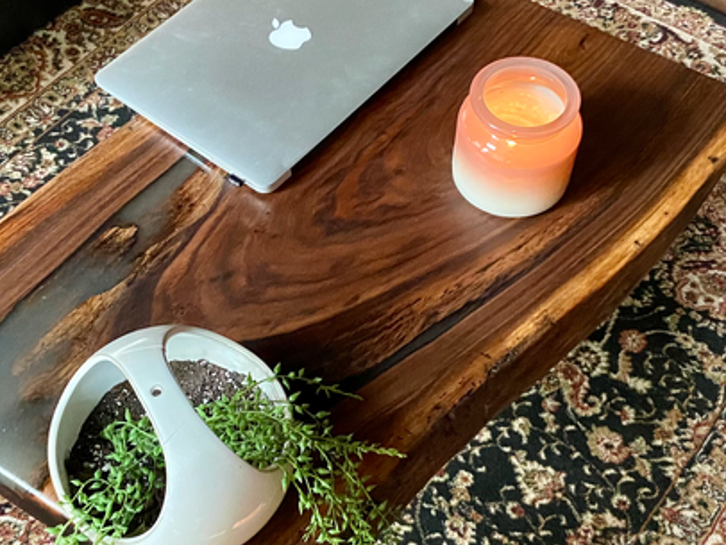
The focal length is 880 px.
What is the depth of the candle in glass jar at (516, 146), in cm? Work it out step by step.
Endpoints: (516, 57), (516, 218)
Real size: about 17.9 cm
Size in the image = 218 - 57 = 161 px
Distance = focal length * real size / size in the image = 880 * 17.9 / 161 = 97.8 cm
